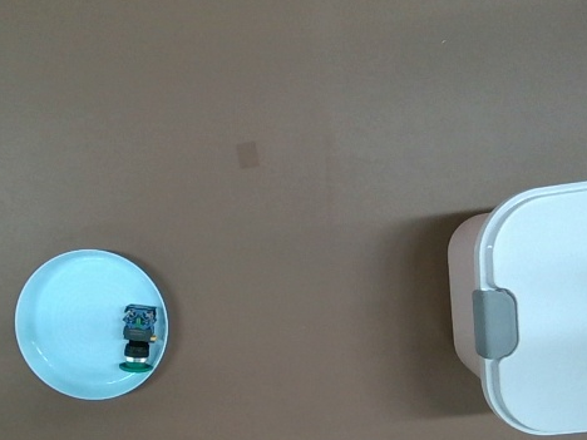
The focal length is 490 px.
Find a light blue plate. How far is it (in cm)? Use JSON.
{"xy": [73, 298], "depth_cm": 59.7}
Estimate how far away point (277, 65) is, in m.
0.569
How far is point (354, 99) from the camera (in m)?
0.573
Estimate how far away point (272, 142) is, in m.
0.578
